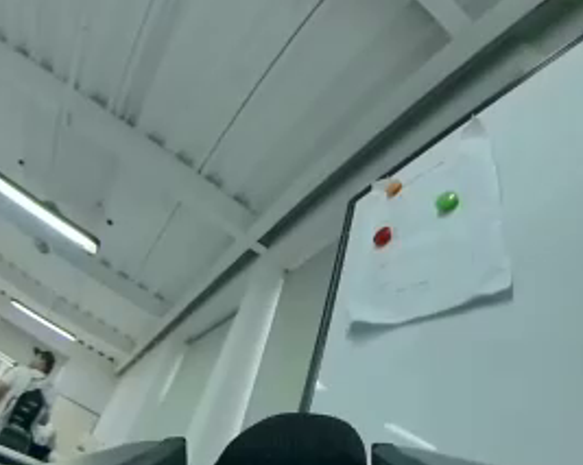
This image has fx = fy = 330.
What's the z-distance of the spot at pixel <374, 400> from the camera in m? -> approx. 0.28 meters
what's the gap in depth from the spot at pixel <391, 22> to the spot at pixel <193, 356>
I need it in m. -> approx. 1.65 meters
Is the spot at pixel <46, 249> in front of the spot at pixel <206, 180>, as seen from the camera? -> no
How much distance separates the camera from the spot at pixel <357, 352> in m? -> approx. 0.35 meters
